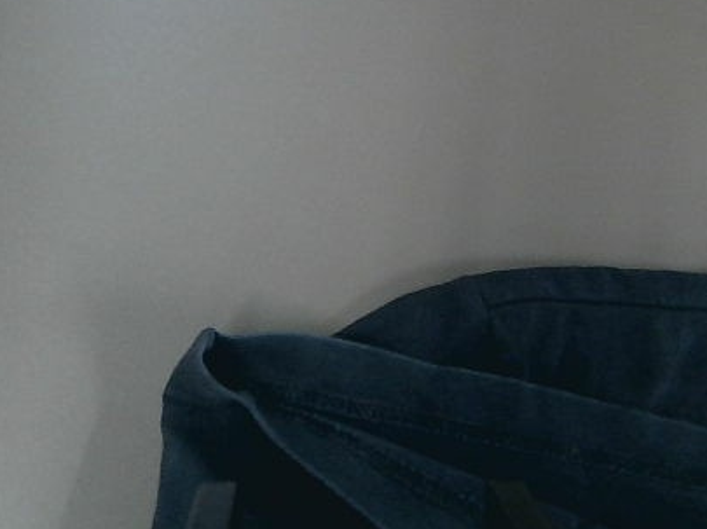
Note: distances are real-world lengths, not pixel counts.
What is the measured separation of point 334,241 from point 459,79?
0.272 feet

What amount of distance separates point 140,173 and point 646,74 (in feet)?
0.668

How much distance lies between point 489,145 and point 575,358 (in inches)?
3.24

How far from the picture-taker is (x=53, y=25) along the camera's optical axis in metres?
0.270

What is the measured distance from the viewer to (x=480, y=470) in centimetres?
26.8

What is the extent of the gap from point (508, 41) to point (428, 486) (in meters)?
0.171

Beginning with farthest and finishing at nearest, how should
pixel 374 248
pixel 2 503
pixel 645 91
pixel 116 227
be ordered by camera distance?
1. pixel 645 91
2. pixel 374 248
3. pixel 116 227
4. pixel 2 503

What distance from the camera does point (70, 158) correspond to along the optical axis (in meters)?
0.261

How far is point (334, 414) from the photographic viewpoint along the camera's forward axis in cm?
25.7

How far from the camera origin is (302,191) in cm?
27.9

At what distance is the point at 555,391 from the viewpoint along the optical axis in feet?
0.920

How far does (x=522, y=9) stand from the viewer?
1.057 feet

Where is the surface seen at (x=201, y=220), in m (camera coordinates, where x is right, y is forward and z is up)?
(-0.051, 0.268, 0.015)

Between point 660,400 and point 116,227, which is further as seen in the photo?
point 660,400

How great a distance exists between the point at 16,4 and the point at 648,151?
239 mm

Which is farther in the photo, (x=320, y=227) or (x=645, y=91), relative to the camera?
(x=645, y=91)

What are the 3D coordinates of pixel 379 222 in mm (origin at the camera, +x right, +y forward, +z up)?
(9, 284, 15)

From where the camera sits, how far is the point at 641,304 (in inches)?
11.87

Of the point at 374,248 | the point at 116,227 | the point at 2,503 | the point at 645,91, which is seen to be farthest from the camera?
the point at 645,91

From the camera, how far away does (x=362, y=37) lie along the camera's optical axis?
0.300 metres

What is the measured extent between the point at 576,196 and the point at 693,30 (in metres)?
0.098

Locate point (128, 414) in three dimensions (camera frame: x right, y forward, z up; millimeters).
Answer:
(-69, 247, -46)

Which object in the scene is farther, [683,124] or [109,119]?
[683,124]
